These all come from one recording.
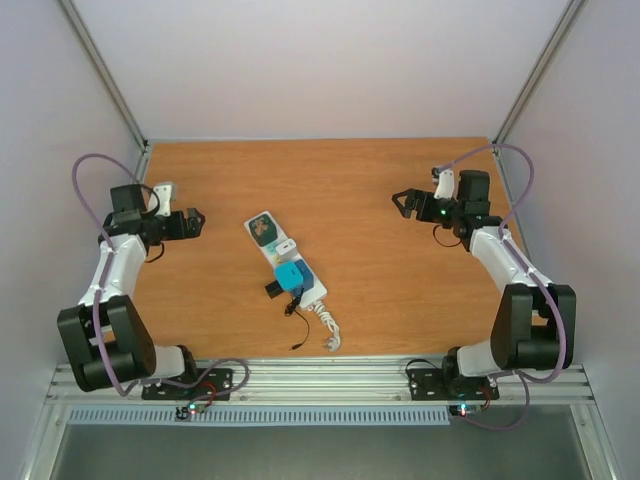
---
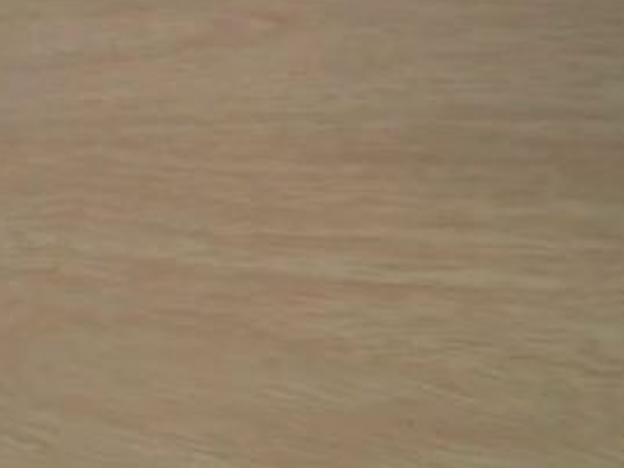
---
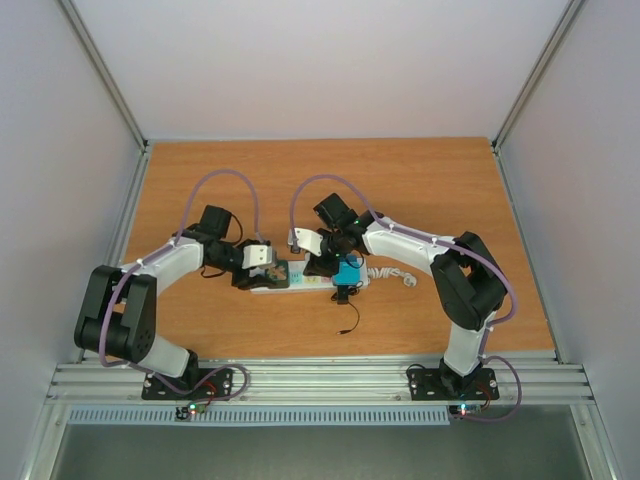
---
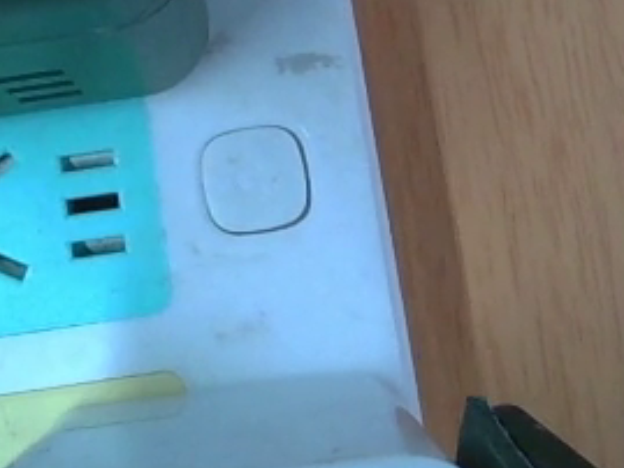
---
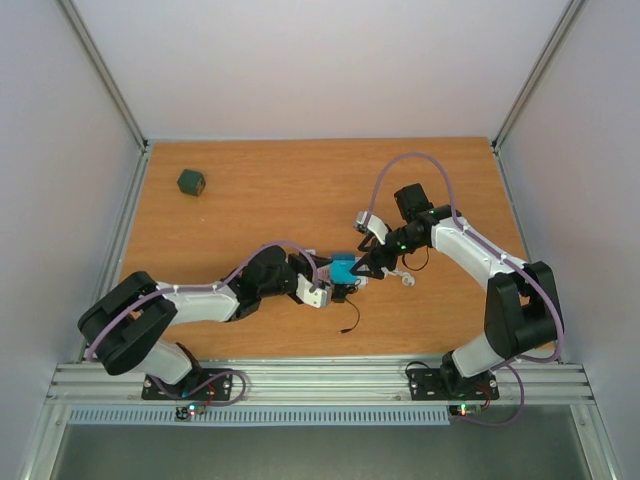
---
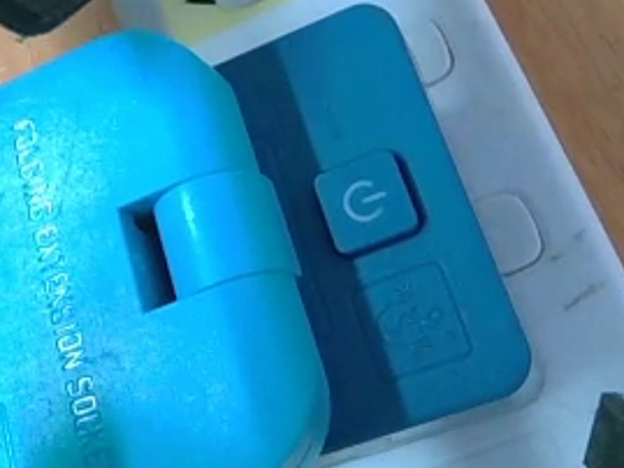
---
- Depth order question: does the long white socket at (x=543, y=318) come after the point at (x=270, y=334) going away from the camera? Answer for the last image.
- yes
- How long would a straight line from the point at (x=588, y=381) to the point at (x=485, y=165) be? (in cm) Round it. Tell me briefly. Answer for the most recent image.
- Roughly 4 centimeters.
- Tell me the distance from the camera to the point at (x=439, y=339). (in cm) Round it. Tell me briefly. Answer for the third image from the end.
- Somewhere near 17 centimeters.
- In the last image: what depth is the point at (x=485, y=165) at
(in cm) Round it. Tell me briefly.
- 18 centimeters, roughly.
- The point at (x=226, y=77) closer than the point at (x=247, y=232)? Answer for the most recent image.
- no
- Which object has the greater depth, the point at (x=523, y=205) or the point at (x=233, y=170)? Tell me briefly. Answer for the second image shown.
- That's the point at (x=233, y=170).
